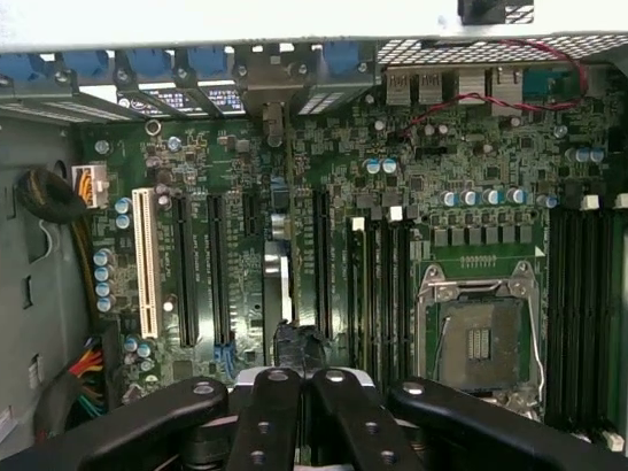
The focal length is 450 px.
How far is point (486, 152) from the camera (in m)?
0.26
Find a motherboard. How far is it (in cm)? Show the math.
Location: (443, 241)
Endpoints: (97, 248), (614, 248)
Size in pixels = 614 - 97 = 517 px
Real size ≈ 31.3 cm
Distance = focal length × real size / size in pixels = 450 × 31.3 / 517 = 27.2 cm
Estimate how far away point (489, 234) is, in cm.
26.6
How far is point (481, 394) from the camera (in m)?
0.28
